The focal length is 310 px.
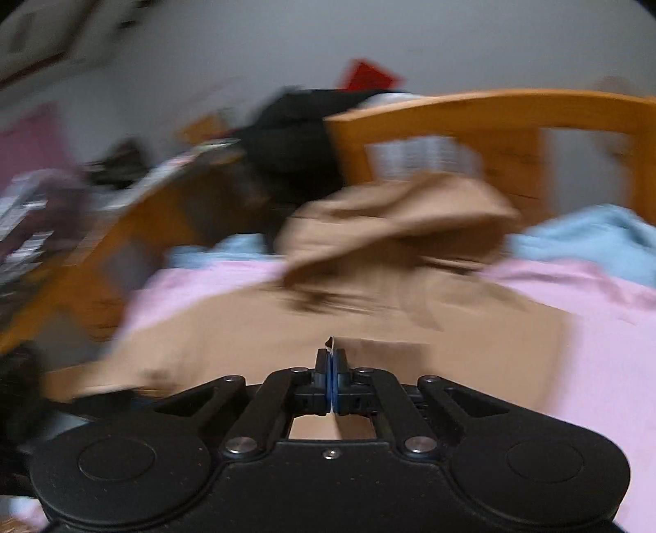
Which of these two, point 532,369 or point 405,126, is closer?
point 532,369

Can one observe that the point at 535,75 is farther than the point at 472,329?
Yes

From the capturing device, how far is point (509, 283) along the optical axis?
346mm

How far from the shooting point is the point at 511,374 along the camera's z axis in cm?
25.4

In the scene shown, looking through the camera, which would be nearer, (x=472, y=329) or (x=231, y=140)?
(x=472, y=329)

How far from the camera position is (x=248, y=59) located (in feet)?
5.945

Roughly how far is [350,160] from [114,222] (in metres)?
0.560

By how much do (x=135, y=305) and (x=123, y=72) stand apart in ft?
10.959

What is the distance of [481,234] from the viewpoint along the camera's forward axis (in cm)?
35.0

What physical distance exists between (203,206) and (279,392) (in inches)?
34.49

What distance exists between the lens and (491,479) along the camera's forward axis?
0.042 meters

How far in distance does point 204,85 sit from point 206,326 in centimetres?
255.8

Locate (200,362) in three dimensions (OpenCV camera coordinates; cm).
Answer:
(-18.8, 11.4, 40.1)

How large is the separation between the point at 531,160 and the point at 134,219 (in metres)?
0.817

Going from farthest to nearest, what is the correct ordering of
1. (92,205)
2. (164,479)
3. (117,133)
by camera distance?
(117,133)
(92,205)
(164,479)

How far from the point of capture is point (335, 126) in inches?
16.17

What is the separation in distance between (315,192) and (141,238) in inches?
18.90

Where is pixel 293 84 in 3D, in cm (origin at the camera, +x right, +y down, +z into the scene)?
(-27.6, -142.4, 185.6)

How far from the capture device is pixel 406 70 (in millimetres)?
1524

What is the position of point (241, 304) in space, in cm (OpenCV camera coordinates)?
(-14.1, 3.4, 46.4)

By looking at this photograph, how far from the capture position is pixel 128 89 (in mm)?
2266

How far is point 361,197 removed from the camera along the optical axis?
0.426 meters

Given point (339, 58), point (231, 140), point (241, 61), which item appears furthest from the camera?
point (241, 61)
